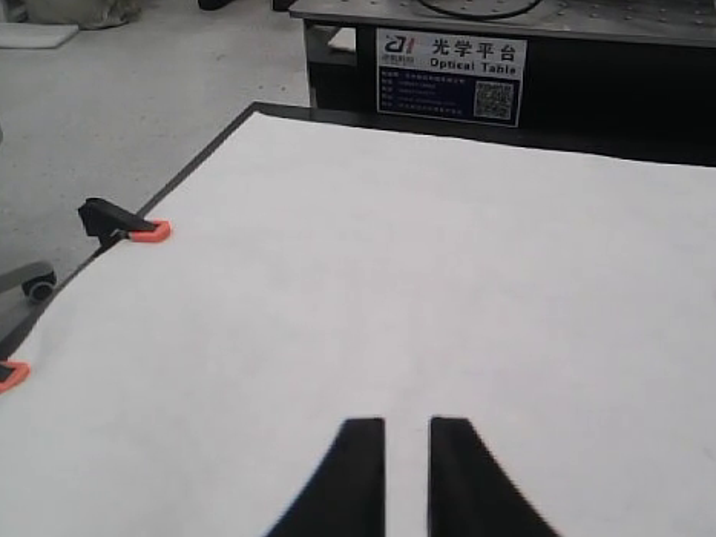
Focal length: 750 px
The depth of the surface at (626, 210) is 17.2 inches.
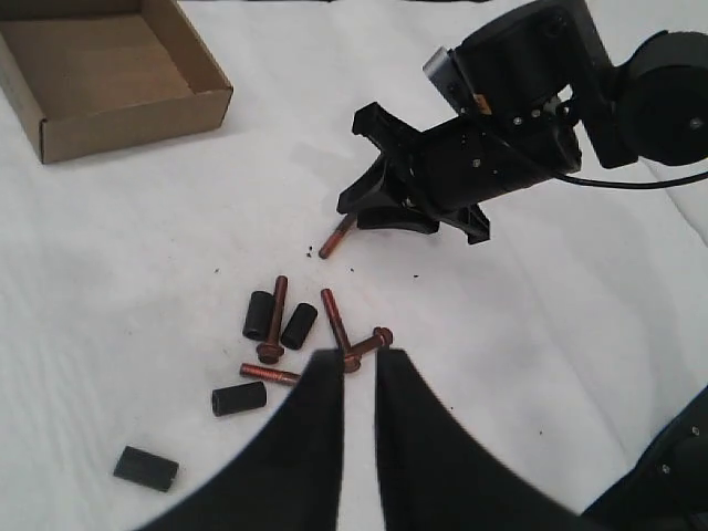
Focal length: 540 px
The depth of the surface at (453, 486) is 2.7 inches.
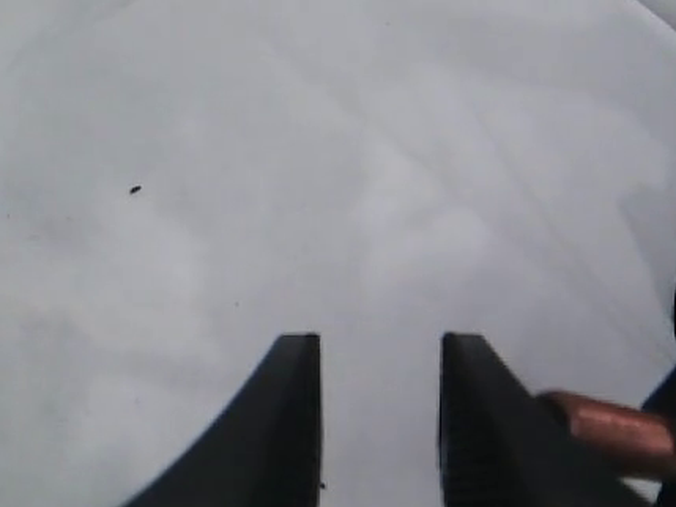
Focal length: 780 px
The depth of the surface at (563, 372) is 13.2 inches.
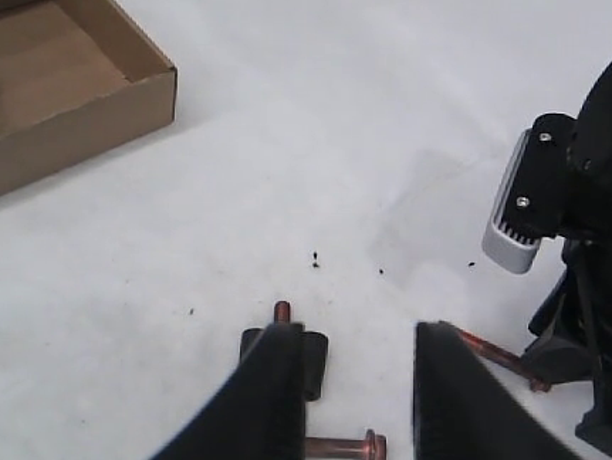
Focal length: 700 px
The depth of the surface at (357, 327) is 16.3 inches.
